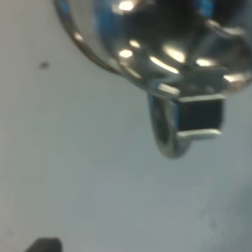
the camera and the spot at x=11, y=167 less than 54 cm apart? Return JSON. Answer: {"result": true}
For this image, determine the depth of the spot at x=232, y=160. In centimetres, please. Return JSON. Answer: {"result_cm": 27.6}
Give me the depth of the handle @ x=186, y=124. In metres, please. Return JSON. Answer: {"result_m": 0.165}
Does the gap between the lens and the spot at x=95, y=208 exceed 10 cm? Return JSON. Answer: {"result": true}
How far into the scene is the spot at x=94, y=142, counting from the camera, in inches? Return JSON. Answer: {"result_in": 10.1}
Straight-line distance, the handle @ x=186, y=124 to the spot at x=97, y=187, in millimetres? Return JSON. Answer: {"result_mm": 114}
